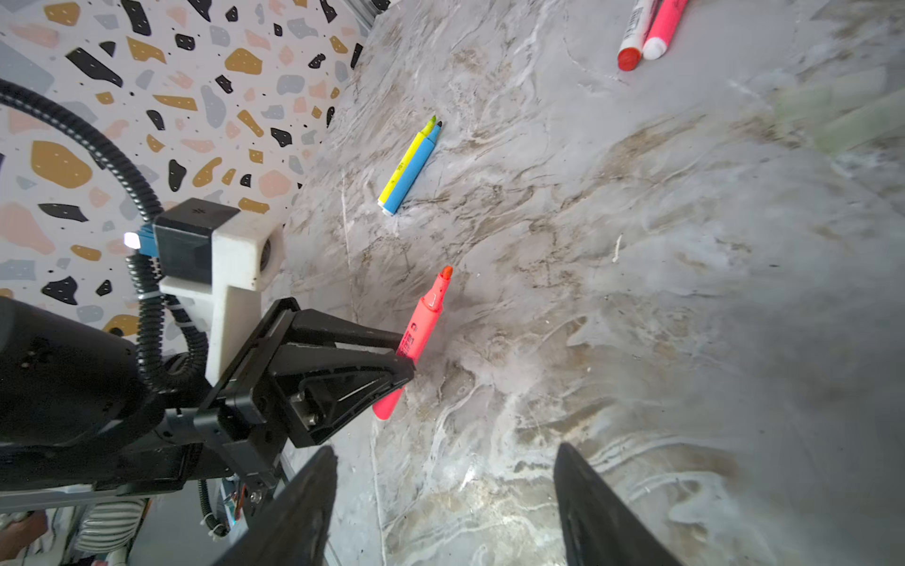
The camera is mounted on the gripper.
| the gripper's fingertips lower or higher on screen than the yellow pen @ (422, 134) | Lower. |
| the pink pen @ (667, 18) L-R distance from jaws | Right: 16.2 centimeters. |
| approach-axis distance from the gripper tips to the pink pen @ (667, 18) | 21.8 centimeters. |
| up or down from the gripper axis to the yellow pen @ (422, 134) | Up. |
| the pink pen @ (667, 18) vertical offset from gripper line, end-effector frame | Up: 14.1 centimeters. |
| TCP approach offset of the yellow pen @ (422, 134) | 36.1 centimeters. |
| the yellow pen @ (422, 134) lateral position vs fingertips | Left: 2.3 centimeters. |
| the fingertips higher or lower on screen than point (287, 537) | Higher. |
